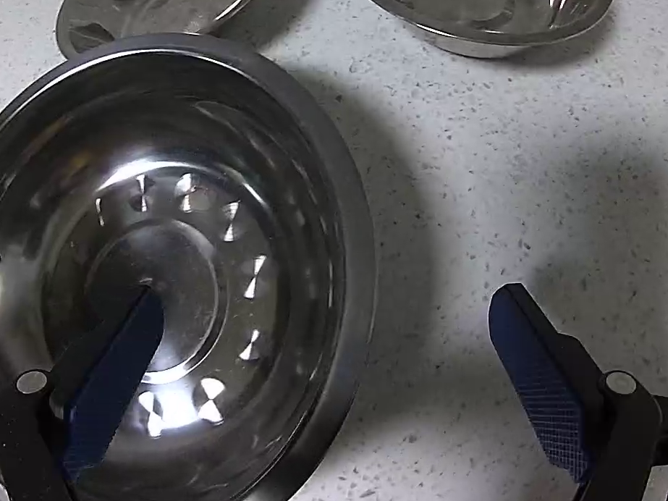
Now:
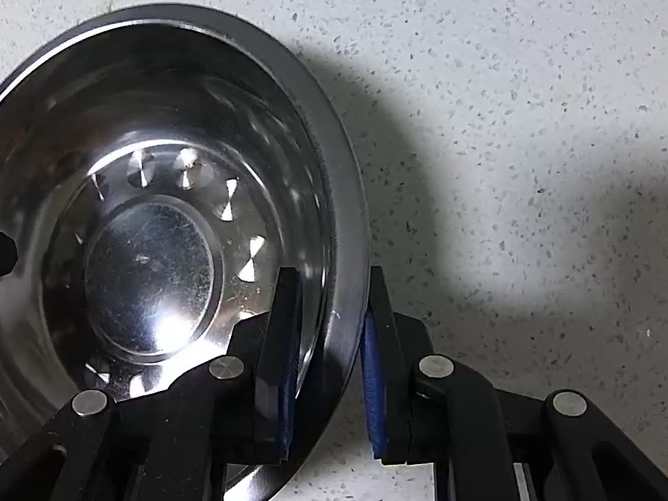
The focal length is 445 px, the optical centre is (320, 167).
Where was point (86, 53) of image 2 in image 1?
moved
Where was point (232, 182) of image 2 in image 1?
moved
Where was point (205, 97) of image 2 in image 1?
moved
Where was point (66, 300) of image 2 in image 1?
moved
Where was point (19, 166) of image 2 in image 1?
moved
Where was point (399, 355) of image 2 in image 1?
on the gripper
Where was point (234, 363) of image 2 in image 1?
on the gripper
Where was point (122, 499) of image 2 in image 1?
on the gripper
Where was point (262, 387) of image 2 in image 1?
on the gripper
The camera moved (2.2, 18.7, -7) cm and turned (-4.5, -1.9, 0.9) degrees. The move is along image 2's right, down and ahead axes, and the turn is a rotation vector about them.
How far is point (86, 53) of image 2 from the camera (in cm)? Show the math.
In image 1: it moved, so can't triangulate
Depth ≈ 15.0 cm
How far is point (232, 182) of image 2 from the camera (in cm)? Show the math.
In image 1: it moved, so can't triangulate
Depth ≈ 16.2 cm
